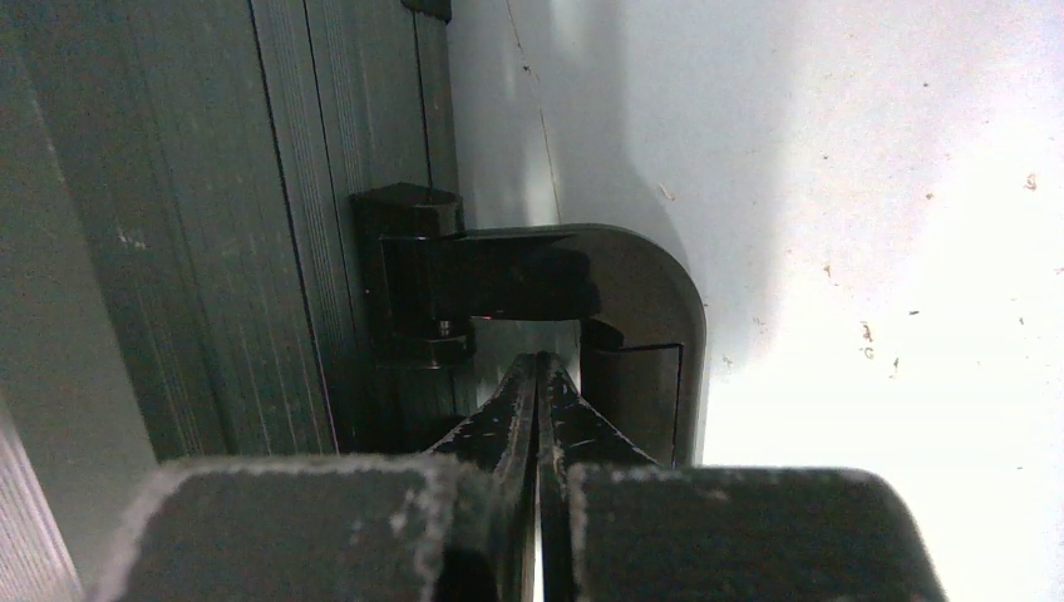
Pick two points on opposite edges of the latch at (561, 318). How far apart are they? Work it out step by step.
Actual size ≈ 7.6 cm
Edge pixels: (358, 247), (701, 367)
Size in pixels = √((701 − 358)² + (367 − 247)²) = 363 px
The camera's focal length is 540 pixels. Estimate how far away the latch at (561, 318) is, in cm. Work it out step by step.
Distance = focal length × actual size ÷ size in pixels = 540 × 7.6 ÷ 363 = 11.3 cm
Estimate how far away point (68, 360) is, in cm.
6.3
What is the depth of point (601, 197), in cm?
12.0
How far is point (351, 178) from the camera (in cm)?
9.7
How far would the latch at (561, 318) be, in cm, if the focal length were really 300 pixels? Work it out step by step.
Distance = focal length × actual size ÷ size in pixels = 300 × 7.6 ÷ 363 = 6.3 cm
